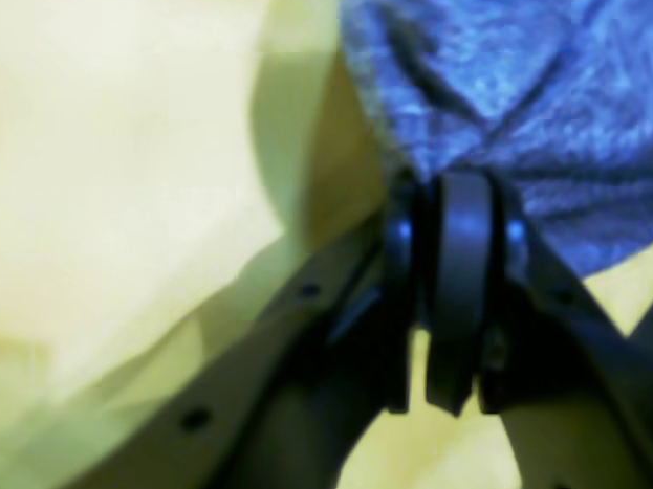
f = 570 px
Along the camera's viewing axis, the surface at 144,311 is 0.14 m out.
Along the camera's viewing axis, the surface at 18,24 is 0.12 m out.
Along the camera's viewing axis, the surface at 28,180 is 0.12 m out.
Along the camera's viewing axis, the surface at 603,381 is 0.06 m out.
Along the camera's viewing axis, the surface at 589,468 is 0.06 m out.
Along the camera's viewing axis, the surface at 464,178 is 0.09 m out.
